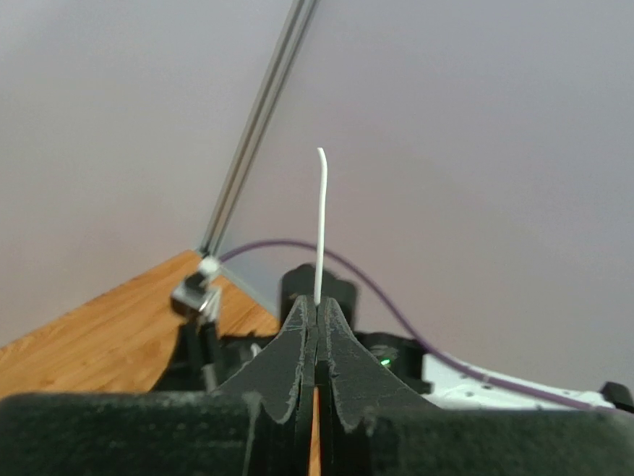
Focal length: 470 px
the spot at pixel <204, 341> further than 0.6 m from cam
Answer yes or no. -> no
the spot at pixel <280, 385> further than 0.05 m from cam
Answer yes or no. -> yes
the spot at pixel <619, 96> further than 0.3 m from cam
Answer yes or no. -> yes
